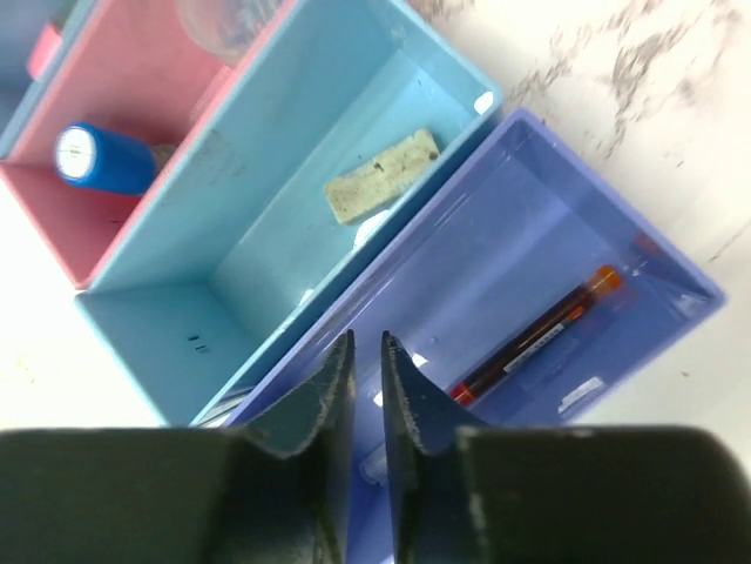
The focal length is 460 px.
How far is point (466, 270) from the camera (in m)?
0.206
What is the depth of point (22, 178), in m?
0.202
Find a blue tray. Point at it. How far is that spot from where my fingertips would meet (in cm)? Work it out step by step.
Where the fingertips would meet: pixel (367, 347), depth: about 14.9 cm
Blue tray: pixel (236, 257), depth: about 24.7 cm
Forward = object depth - fingertip depth = 24.7 - 14.9 = 9.8 cm
Right of the fingertips: about -7.2 cm
Down from the fingertips: about -3.4 cm
Straight-line distance = sqrt(forward^2 + right^2 + down^2) = sqrt(9.8^2 + (-7.2)^2 + (-3.4)^2) = 12.6 cm
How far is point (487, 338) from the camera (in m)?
0.205
